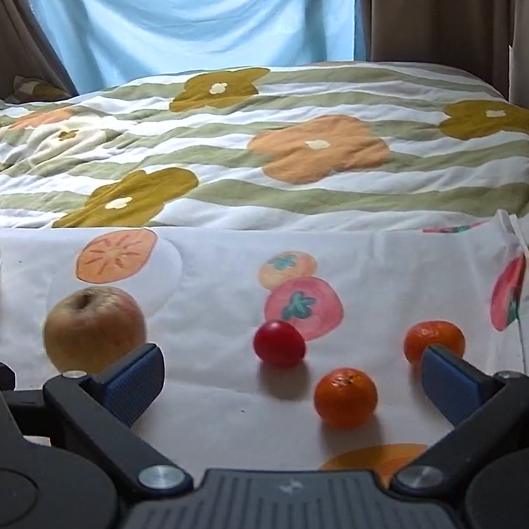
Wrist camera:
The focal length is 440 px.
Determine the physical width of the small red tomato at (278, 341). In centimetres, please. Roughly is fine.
3
